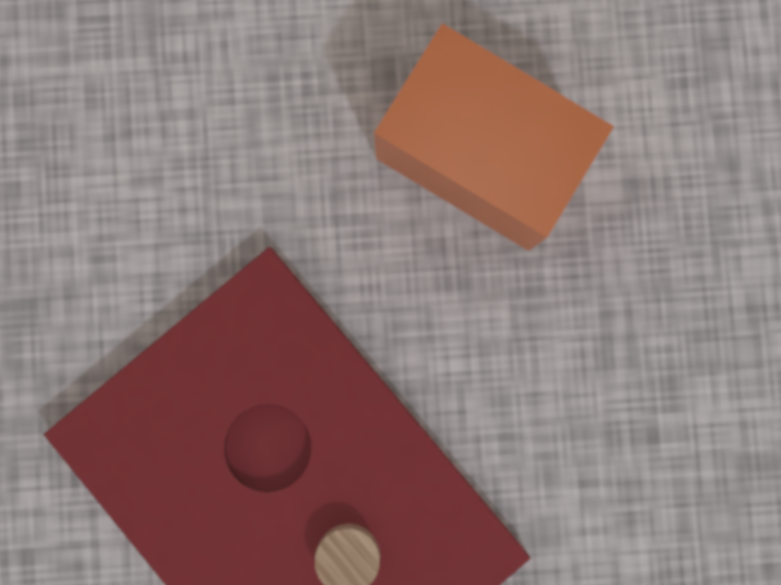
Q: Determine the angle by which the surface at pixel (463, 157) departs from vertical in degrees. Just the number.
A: 90
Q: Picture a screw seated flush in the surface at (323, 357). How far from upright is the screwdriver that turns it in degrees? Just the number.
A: 0
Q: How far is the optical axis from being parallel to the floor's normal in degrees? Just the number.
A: 3
